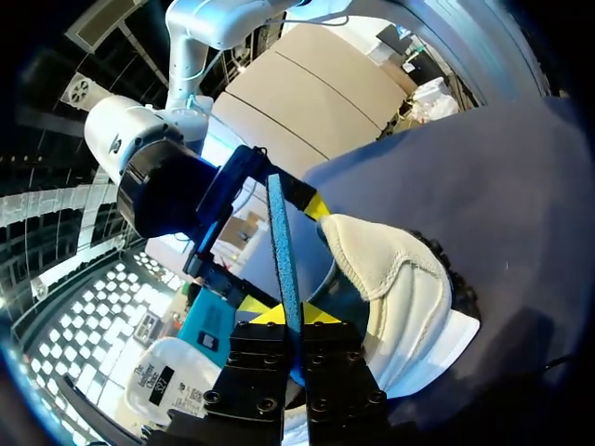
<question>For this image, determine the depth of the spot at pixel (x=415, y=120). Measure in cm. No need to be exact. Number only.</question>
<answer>169</answer>
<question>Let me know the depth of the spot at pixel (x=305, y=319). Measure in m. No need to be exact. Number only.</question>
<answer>0.09</answer>
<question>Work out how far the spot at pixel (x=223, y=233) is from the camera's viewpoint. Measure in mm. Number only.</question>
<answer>1674</answer>
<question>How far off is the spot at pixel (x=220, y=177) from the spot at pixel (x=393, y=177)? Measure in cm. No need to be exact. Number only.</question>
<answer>26</answer>
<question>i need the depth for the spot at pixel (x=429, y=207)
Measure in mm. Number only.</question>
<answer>184</answer>
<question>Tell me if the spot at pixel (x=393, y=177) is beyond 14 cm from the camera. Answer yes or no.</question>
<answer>Yes.</answer>
